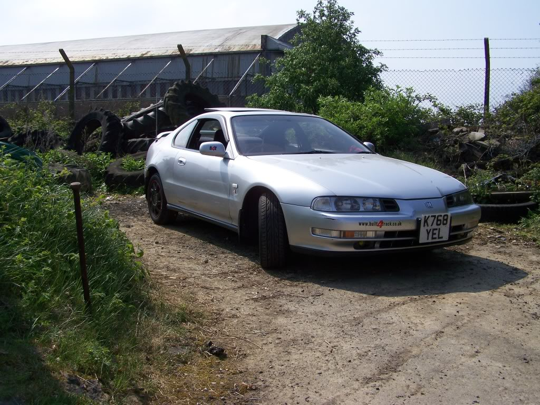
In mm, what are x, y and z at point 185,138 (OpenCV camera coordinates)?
(-957, -723, 6422)

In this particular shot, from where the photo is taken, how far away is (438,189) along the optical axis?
4719 mm

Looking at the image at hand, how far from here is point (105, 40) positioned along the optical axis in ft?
93.6

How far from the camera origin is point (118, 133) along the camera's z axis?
11.6 m

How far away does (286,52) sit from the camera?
11852 millimetres

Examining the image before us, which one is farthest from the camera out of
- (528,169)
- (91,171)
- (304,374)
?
(91,171)

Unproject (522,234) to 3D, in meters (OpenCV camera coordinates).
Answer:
(2.71, 0.35, 6.07)

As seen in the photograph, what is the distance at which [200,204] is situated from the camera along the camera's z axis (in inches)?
228

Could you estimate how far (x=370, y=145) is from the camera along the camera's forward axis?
20.2 ft

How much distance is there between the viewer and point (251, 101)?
38.7ft

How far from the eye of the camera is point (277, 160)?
5137 millimetres

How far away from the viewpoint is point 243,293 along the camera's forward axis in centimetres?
432

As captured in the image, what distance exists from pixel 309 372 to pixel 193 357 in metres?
0.68

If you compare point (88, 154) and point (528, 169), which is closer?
point (528, 169)

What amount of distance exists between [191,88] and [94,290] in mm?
8874

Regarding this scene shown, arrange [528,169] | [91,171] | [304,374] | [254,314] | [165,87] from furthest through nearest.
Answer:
[165,87], [91,171], [528,169], [254,314], [304,374]

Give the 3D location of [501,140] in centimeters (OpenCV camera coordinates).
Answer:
(362, -98, 884)

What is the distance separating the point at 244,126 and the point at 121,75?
18.4 m

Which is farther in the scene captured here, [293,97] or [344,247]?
[293,97]

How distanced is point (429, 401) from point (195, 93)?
390 inches

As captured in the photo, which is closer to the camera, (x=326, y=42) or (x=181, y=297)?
(x=181, y=297)

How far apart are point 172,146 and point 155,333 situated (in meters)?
3.51

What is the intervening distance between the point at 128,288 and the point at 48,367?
118 centimetres
